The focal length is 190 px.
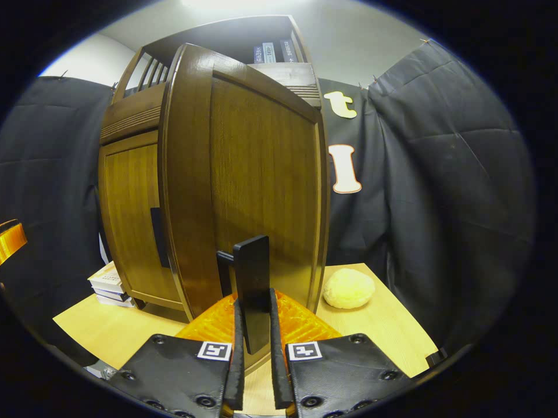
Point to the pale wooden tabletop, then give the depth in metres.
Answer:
[385, 331], 0.375 metres

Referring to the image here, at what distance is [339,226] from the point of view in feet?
3.69

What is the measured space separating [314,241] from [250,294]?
245 mm

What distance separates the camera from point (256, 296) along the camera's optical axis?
122 mm

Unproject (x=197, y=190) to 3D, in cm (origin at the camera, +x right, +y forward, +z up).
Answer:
(-6.5, 13.9, 1.8)

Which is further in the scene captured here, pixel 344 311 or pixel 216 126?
pixel 344 311

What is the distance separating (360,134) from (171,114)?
1.27m

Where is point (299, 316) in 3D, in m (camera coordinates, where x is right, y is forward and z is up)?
(0.015, 0.098, -0.075)

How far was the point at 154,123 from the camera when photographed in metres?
0.30

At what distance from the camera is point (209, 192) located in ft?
0.49

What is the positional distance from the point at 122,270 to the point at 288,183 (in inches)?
20.83

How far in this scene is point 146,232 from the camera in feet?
1.13

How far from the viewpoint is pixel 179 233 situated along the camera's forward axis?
0.421 ft

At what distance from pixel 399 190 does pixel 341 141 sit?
0.49 meters

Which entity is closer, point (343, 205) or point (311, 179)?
point (311, 179)

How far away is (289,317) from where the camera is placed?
98mm

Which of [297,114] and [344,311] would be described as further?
[344,311]

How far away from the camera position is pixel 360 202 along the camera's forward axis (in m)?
1.10
